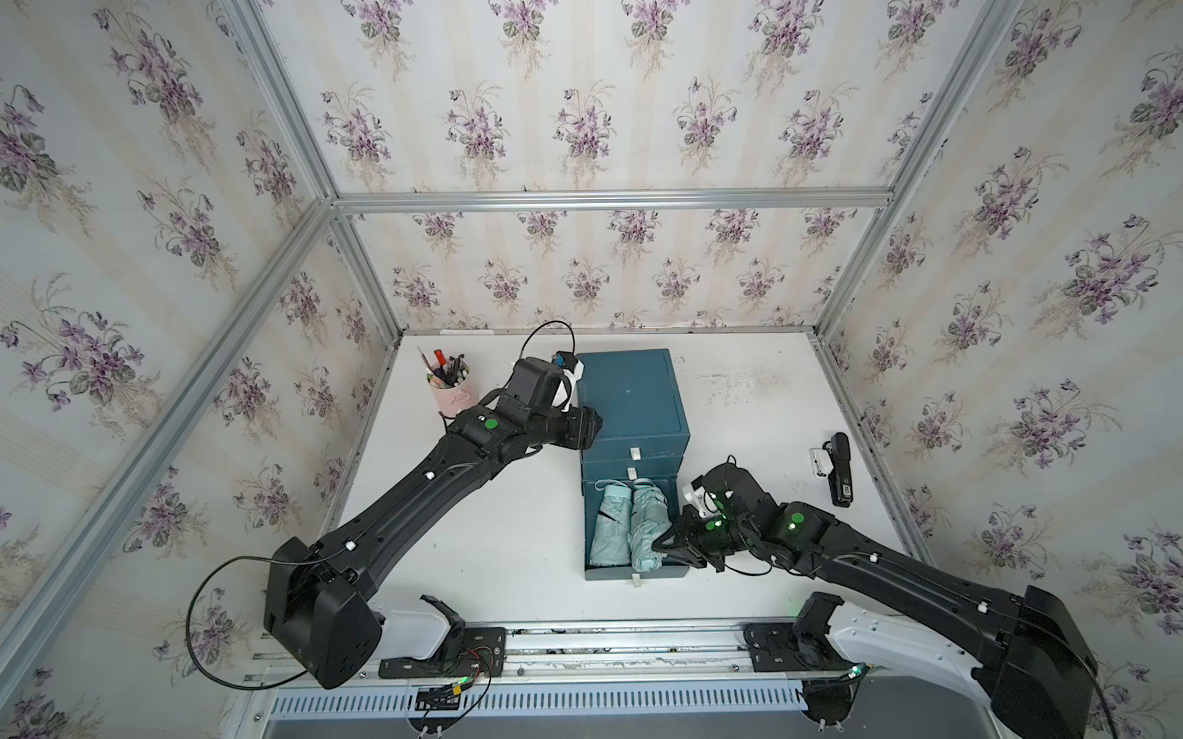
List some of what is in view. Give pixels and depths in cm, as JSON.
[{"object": "aluminium front rail", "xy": [691, 653], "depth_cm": 76.3}, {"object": "black stapler device", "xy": [841, 481], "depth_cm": 91.4}]
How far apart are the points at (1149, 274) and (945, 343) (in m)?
0.317
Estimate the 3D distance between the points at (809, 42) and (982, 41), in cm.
27.2
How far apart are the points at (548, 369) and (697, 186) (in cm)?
62.1
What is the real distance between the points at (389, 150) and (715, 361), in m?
0.882
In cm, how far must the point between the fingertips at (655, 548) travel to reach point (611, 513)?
12.9
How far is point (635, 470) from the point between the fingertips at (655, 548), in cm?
14.1
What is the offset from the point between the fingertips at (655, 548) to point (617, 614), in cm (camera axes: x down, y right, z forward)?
12.6, -6.3, 2.5
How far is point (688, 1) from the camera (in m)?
0.743
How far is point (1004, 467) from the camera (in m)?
0.766
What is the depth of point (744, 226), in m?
1.059
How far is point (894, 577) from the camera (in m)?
0.491
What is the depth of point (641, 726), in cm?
70.5
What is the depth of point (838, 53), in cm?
79.8
